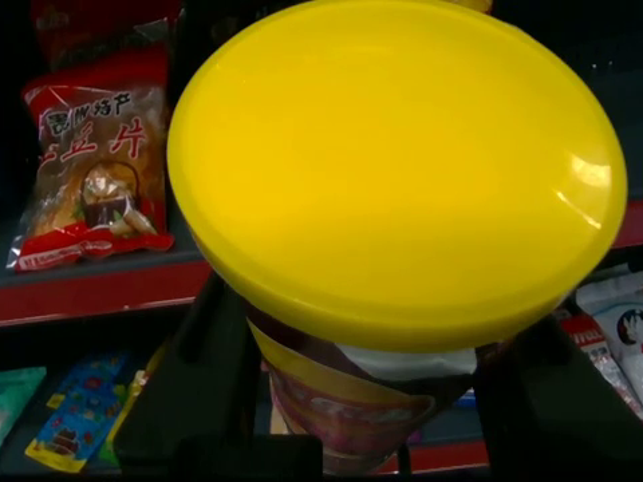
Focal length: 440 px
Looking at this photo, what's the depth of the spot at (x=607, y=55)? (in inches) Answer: about 23 in
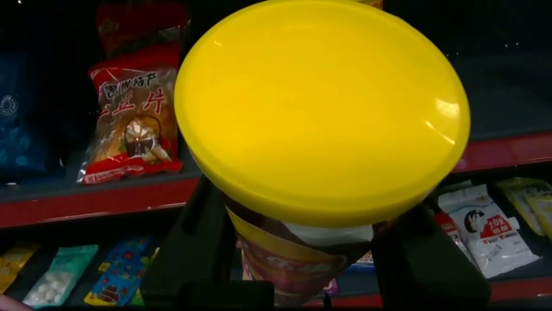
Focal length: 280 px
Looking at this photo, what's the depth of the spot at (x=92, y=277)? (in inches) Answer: about 31 in
